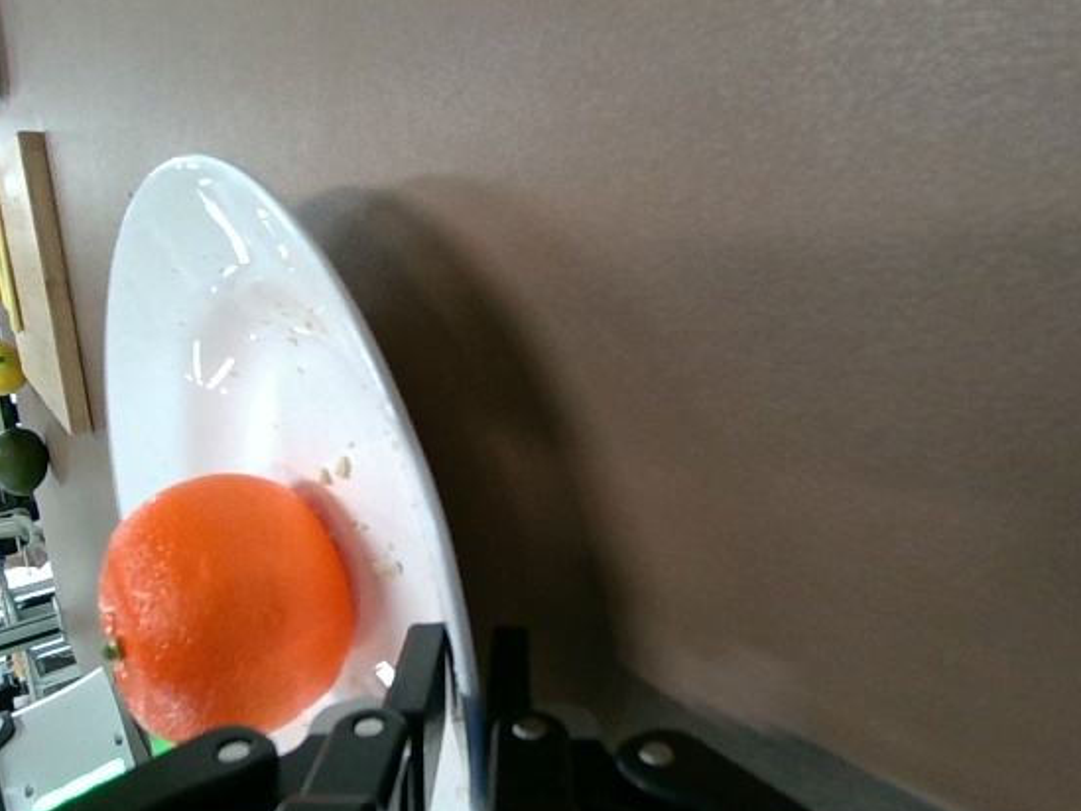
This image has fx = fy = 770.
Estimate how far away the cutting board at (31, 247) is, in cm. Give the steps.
Real size ≈ 23.1 cm
Opposite edges: (14, 137), (60, 421)
Apparent size = sqrt((60 - 14)^2 + (421 - 137)^2) = 288 px
Distance from the camera = focal length * real size / apparent size = 770 * 23.1 / 288 = 61.8 cm
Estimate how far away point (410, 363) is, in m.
0.19
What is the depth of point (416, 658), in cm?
14.3
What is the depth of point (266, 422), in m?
0.24
